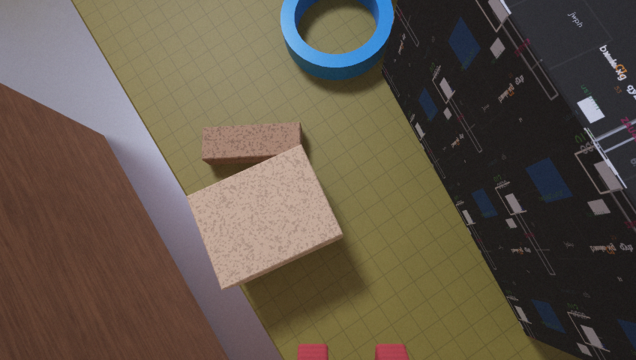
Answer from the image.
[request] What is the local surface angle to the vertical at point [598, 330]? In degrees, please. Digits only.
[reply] 0
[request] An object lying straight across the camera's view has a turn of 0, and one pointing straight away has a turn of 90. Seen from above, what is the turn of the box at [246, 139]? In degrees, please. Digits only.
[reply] 2
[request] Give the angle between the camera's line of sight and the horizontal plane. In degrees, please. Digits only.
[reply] 78
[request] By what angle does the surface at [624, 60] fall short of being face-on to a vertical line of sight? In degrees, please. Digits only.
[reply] 0
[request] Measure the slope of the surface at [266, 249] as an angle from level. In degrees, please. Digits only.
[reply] 0
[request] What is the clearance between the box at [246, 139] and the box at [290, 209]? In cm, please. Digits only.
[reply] 0.5
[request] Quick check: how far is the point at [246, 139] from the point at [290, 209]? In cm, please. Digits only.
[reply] 8.9
